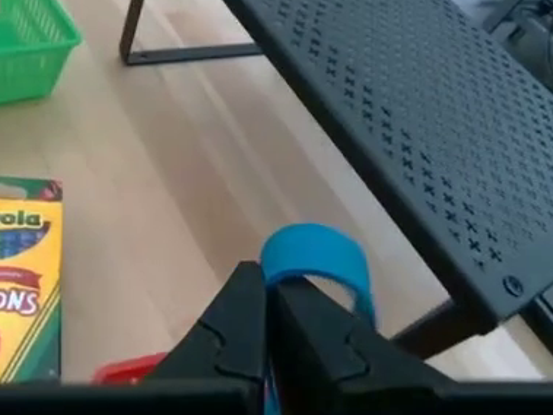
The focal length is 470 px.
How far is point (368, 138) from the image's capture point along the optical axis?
236 millimetres

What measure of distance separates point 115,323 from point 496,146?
9.48 inches

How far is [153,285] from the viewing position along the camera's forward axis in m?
0.29

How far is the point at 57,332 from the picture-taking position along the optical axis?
0.721 ft

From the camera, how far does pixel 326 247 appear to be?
108mm

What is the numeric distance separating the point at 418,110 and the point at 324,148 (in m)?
0.17

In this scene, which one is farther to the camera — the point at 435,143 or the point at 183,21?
the point at 183,21

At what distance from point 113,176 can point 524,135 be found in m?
0.27

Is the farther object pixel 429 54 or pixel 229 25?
pixel 229 25

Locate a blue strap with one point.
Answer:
(314,262)

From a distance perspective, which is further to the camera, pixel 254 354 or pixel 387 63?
pixel 387 63

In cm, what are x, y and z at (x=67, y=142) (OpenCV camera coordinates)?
(-14.8, -4.6, 32.2)

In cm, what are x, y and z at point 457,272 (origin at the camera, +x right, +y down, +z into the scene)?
(7.7, 2.8, 21.3)

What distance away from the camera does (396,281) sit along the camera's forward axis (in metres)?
0.39

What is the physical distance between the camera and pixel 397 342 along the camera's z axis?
0.25 metres

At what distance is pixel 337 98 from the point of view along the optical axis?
24.4 centimetres

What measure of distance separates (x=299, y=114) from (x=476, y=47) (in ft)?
0.52

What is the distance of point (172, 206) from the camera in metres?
0.33
